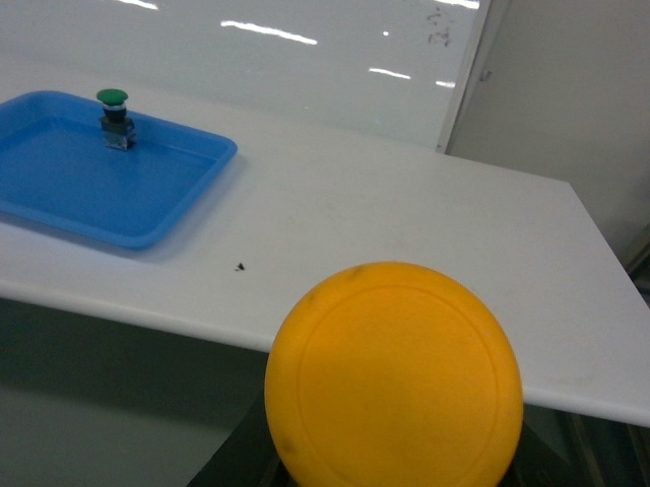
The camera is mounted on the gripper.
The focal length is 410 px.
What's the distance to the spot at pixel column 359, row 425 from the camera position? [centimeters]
The spot at pixel column 359, row 425 sits about 6.3 centimeters away.
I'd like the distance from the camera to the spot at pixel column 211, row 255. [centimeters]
Depth: 45.7 centimeters.
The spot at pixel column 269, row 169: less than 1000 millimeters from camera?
yes
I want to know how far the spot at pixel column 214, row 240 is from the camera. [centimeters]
That's 47.5 centimeters.
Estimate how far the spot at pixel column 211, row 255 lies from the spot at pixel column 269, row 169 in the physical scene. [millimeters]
I get 201 millimeters.
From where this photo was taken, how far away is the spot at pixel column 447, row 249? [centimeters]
I'd estimate 55.0 centimeters.
